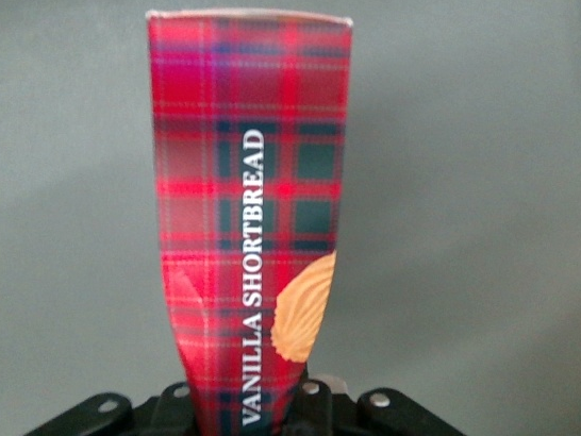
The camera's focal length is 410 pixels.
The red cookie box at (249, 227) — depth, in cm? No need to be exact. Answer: 9cm.
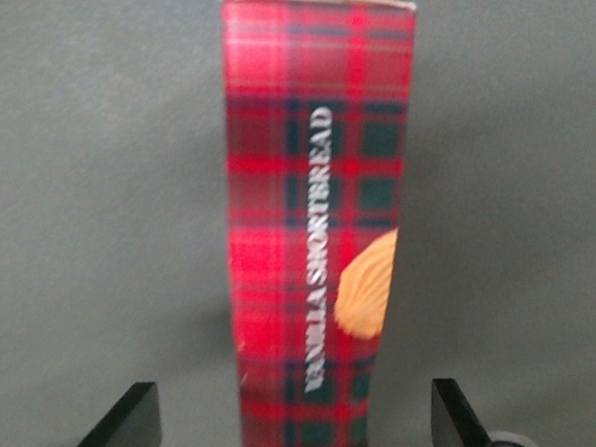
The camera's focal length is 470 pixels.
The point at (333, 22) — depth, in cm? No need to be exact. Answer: 10cm.
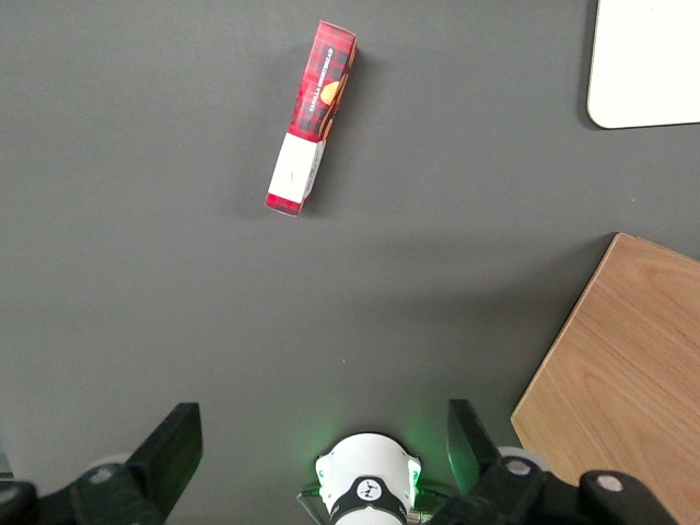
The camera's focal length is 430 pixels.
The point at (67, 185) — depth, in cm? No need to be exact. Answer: 61cm.
